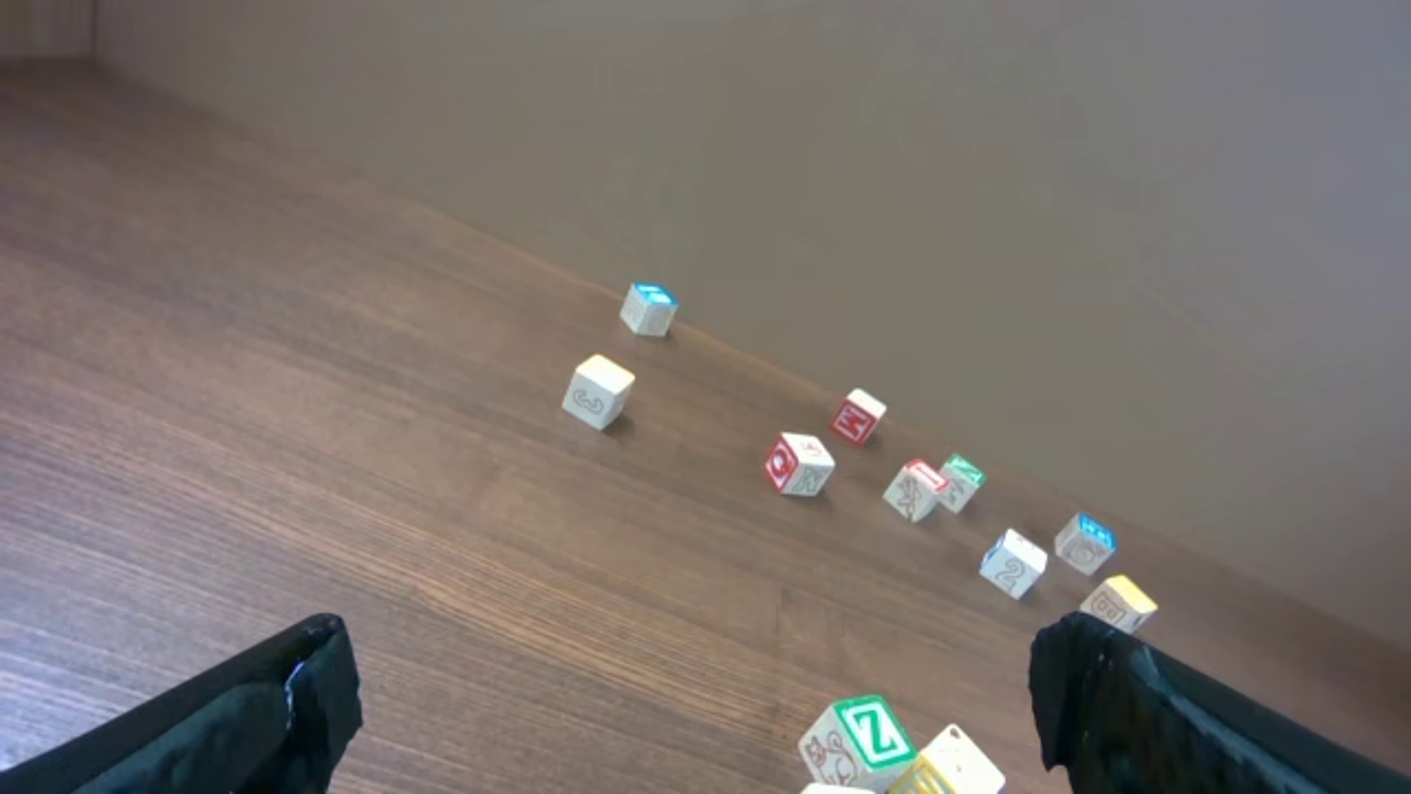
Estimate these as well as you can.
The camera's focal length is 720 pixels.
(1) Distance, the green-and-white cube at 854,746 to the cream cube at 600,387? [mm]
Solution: 241 mm
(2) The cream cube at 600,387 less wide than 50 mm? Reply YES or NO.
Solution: YES
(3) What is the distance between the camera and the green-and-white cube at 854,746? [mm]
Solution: 282 mm
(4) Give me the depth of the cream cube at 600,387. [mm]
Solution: 431 mm
